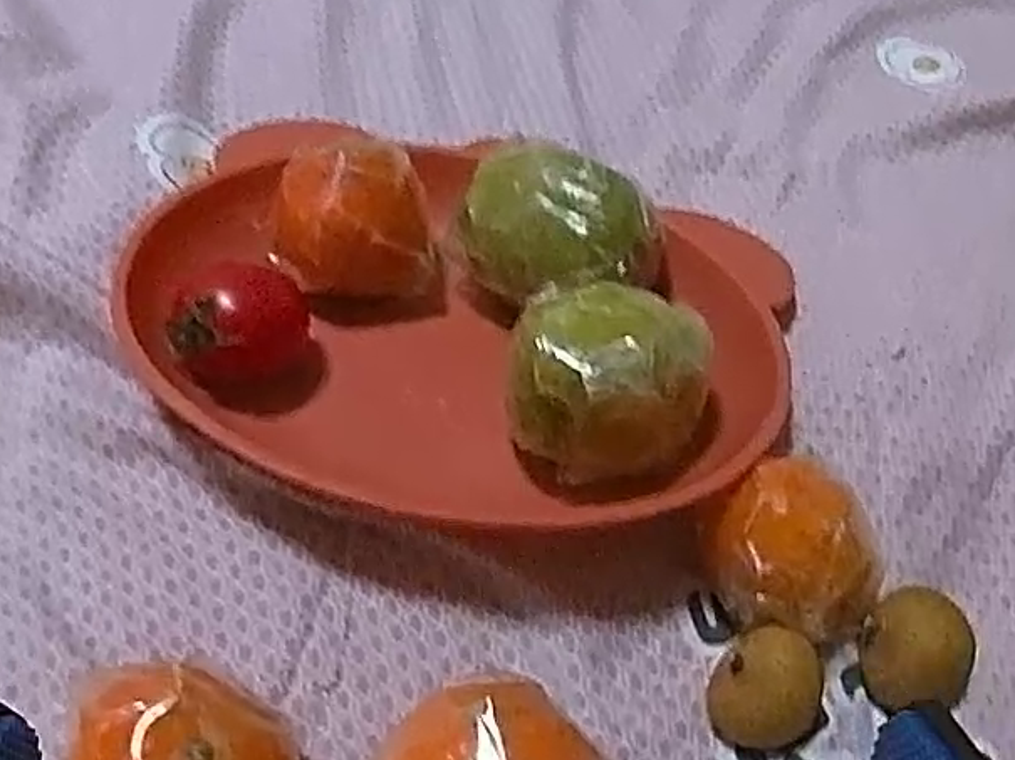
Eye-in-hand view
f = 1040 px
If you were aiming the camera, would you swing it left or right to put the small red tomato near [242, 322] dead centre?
Left.
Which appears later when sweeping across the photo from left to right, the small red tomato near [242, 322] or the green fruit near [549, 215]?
The green fruit.
